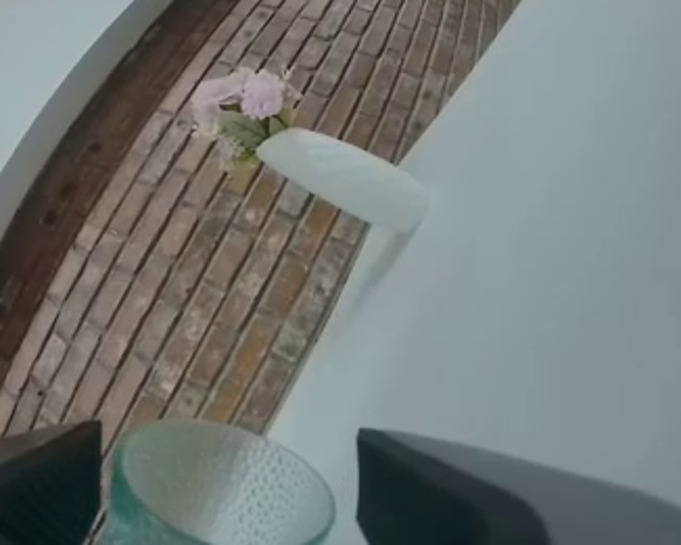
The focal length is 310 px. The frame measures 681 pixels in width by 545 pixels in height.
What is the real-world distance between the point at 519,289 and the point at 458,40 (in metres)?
0.94

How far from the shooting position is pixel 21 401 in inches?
15.36

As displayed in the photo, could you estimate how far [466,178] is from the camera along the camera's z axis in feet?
0.96

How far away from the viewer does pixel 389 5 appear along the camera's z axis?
0.78 metres

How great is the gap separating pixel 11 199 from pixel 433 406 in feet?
2.46

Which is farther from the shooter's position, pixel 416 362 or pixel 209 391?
pixel 209 391

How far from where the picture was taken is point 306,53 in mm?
681

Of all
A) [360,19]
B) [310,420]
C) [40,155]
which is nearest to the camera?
[310,420]

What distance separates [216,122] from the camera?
1.008 ft

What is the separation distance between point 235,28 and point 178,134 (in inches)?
13.87

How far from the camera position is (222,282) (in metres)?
0.54

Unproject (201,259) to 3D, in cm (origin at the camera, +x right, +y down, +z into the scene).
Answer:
(-25.2, -2.5, 54.0)

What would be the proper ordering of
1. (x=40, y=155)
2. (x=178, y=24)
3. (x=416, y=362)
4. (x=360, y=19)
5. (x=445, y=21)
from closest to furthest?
1. (x=416, y=362)
2. (x=40, y=155)
3. (x=178, y=24)
4. (x=360, y=19)
5. (x=445, y=21)

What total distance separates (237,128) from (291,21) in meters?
0.62

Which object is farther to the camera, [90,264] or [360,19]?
[360,19]

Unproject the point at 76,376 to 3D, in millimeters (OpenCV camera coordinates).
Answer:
(-487, 207, 438)

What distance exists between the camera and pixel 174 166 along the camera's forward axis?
559 millimetres

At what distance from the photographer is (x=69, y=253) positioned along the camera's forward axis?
18.62 inches

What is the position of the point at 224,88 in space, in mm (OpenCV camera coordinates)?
(-115, -207, 305)

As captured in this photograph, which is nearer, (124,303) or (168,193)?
(124,303)

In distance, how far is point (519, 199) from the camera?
0.653ft

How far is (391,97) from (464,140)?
1.487ft

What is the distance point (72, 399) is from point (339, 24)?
3.553ft
